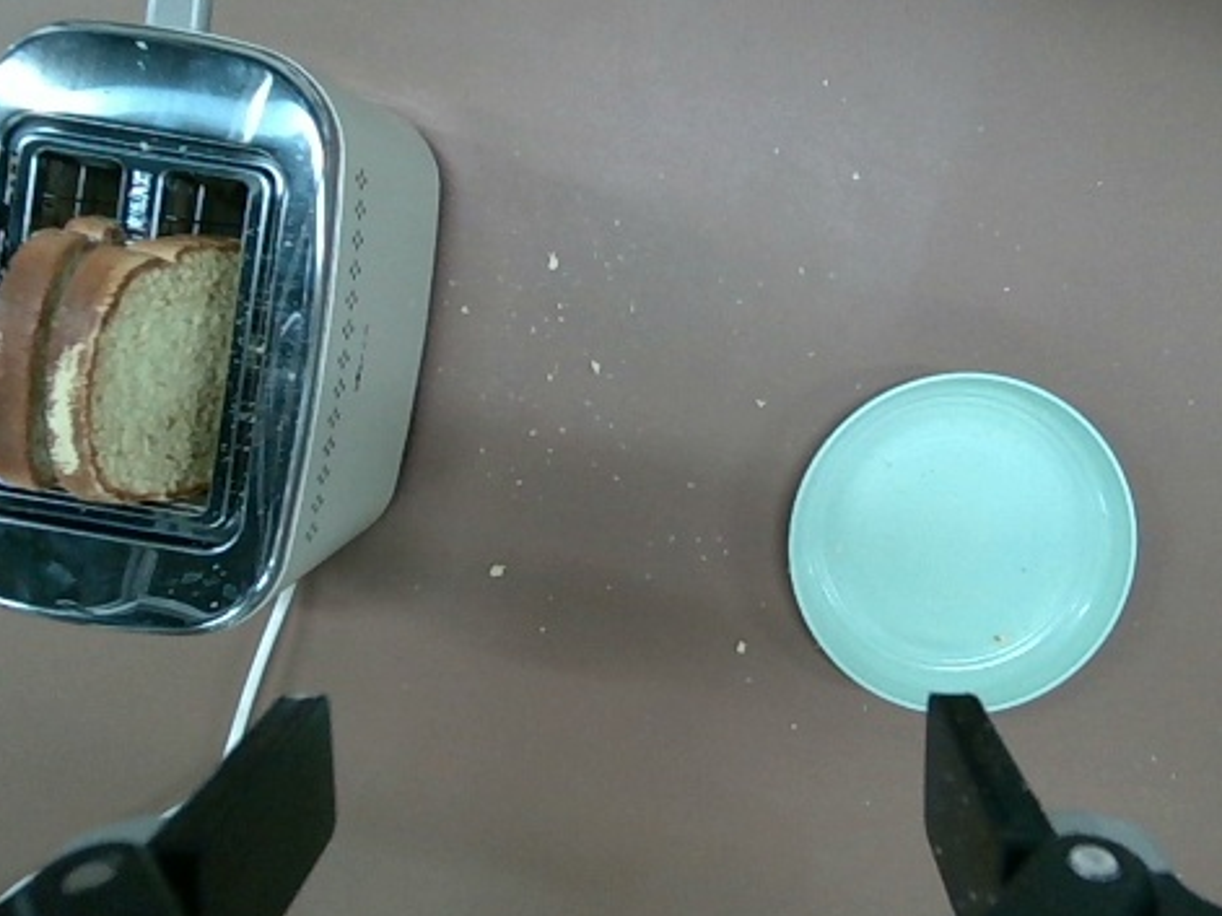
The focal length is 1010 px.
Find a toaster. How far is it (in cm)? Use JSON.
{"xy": [164, 128], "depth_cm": 40.0}
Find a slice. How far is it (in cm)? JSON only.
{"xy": [149, 310], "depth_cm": 38.0}
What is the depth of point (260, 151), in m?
0.401
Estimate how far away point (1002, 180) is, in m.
0.581
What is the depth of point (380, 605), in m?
0.597
